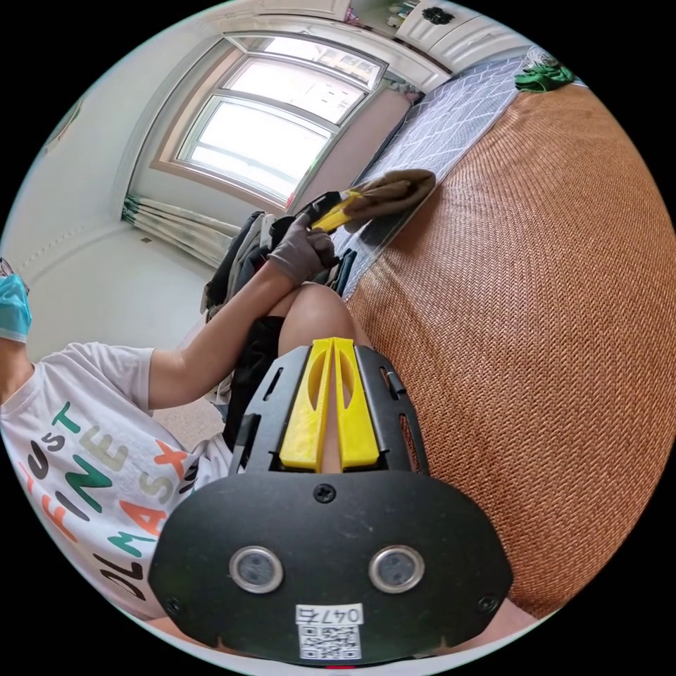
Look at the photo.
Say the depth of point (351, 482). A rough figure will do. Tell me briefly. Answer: It's roughly 47 mm from the lens.
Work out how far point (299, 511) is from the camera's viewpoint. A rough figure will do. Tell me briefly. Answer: It's about 39 mm away.
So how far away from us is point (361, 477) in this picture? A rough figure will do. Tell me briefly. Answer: Close to 48 mm.
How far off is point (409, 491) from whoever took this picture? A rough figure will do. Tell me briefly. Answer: I'd say 44 mm.
